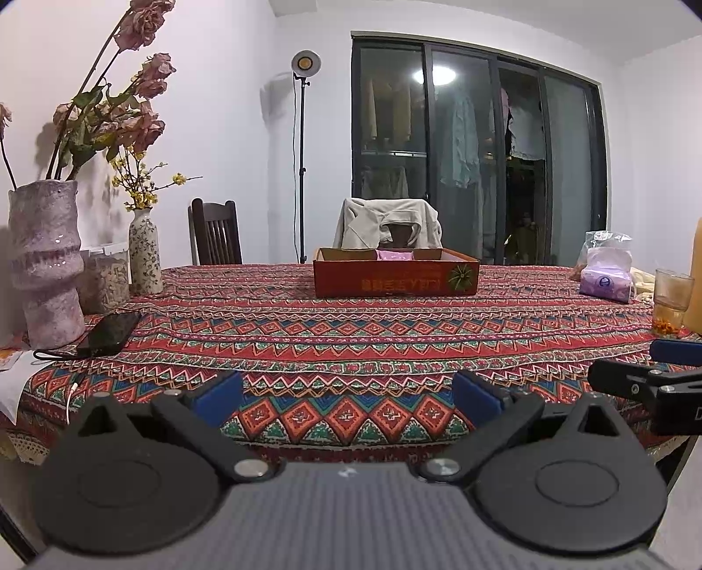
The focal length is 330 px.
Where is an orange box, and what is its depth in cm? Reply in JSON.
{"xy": [444, 272], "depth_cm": 59.6}
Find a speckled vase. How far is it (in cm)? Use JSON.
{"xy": [145, 262], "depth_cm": 58.7}
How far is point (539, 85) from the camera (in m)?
1.980
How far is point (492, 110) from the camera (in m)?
2.107
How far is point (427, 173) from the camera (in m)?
2.214
